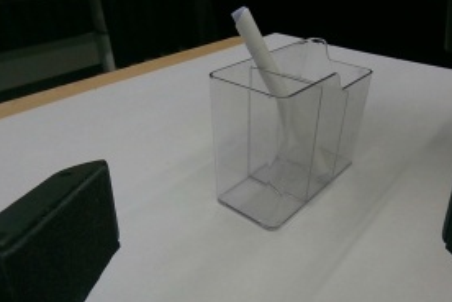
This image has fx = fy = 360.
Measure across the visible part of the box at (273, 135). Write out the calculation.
Physical size ≈ 16.2 cm
Opposite edges: (242, 216), (311, 38)
Apparent size = √((311 − 242)² + (216 − 38)²) = 191 px
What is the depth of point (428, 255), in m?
0.240
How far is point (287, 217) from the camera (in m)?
0.268
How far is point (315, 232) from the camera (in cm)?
25.8
